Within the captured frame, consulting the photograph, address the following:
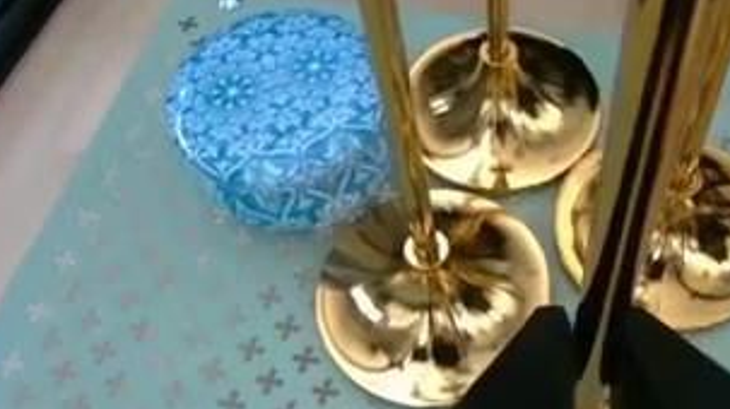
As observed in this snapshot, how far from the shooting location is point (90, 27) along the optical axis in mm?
509

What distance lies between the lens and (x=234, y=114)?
23.6 cm

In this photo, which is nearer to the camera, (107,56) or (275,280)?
(275,280)

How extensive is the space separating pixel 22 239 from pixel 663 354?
0.408 metres

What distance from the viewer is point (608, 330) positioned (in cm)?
9.5

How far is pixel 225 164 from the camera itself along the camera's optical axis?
229 mm

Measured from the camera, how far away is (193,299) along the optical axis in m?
0.404

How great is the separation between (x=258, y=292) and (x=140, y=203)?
87 millimetres

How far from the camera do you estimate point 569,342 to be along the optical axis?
8.9 centimetres

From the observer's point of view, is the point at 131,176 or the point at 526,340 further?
the point at 131,176

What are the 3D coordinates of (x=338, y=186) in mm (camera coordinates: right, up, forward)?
(-6, 5, 232)

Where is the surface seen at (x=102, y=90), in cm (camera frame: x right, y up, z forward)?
(-14.7, 6.6, 48.3)

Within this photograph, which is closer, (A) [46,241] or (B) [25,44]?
(A) [46,241]

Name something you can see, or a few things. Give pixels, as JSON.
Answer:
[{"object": "candlestick", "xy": [649, 126]}]

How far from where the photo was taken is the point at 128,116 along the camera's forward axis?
47.0 centimetres

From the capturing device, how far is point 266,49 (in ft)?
0.810

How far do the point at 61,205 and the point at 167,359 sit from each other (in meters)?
0.112

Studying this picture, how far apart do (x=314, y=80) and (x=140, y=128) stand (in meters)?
0.251
